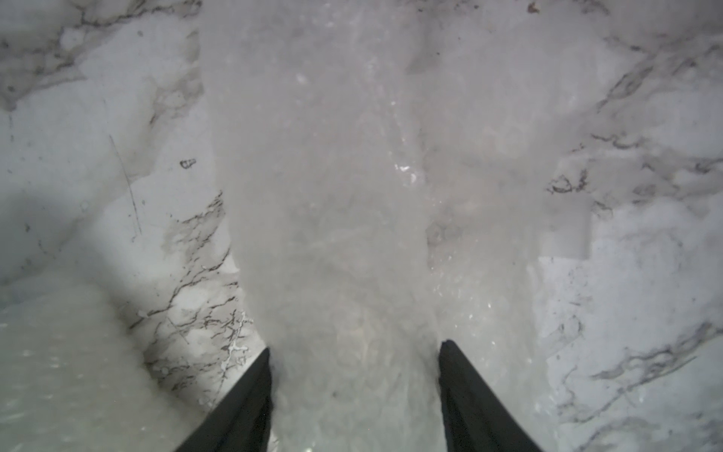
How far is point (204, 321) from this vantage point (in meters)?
0.158

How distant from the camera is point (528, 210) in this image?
157mm

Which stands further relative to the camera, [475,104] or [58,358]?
[475,104]

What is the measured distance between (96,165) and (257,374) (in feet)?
0.525

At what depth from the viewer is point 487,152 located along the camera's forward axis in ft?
0.505

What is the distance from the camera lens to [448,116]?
0.152 metres

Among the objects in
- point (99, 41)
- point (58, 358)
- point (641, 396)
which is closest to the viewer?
point (58, 358)

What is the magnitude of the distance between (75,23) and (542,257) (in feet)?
1.007

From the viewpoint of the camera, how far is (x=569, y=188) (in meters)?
0.157

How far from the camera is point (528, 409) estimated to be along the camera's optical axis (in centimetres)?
16.8

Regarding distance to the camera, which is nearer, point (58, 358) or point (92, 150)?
point (58, 358)

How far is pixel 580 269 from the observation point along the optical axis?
0.529ft

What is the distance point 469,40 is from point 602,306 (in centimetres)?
17.8

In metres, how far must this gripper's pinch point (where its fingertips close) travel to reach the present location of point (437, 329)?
0.083

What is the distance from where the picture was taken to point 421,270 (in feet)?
0.505

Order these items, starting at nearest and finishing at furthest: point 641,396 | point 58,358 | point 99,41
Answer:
point 58,358
point 99,41
point 641,396

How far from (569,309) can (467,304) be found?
0.222 ft

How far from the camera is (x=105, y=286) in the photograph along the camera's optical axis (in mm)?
155

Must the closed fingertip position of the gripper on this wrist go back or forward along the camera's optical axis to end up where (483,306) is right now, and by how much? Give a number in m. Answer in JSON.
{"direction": "forward", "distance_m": 0.066}

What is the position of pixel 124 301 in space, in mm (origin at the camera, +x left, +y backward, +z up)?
(140, -156, -48)

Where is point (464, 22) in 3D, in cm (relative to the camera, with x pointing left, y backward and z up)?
(-6.6, -14.9, 10.8)

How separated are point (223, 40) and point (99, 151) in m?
0.096

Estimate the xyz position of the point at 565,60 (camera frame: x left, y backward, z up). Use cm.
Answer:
(-12.9, -15.2, 8.9)

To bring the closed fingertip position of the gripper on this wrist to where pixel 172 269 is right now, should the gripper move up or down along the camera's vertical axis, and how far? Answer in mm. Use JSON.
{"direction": "up", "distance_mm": 22}

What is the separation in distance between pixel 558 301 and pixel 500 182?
82 mm

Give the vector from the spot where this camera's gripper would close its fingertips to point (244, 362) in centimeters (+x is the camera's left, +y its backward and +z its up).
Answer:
(6.8, -6.6, -3.4)
